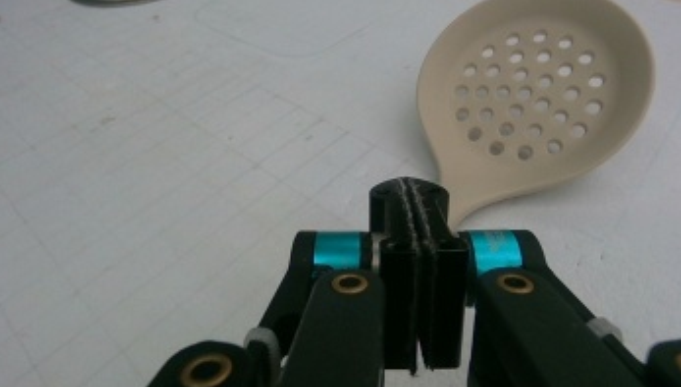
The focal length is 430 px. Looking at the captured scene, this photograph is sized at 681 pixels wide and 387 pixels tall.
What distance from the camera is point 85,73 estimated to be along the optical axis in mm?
304

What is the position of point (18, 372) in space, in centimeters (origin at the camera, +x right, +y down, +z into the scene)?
(-11.4, 6.4, 15.6)

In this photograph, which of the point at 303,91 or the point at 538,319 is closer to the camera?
the point at 538,319

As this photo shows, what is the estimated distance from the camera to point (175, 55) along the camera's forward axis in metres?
0.311

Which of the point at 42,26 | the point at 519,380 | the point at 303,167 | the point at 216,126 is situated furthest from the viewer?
the point at 42,26

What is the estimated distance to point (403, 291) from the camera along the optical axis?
74mm

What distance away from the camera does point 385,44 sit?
296 mm

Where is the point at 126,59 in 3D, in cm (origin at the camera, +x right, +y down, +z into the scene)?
(-15.3, -9.6, 31.4)

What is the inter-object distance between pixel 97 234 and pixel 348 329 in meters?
0.179

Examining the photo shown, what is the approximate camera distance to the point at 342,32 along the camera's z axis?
0.314m

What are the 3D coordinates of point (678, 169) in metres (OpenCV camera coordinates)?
(0.158, -0.011, 0.191)

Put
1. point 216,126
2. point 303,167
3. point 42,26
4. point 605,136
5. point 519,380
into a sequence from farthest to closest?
1. point 42,26
2. point 216,126
3. point 303,167
4. point 605,136
5. point 519,380

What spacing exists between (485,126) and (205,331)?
15.1cm

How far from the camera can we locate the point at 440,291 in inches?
2.90

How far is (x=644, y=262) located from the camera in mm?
160

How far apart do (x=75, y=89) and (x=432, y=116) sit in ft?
0.782

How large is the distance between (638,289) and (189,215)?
189mm

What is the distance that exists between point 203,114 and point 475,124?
6.12 inches

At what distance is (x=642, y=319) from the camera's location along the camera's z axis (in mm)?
144

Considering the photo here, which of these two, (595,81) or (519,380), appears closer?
(519,380)

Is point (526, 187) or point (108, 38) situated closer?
point (526, 187)

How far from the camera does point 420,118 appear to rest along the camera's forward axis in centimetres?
20.4

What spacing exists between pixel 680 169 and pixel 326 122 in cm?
17.6
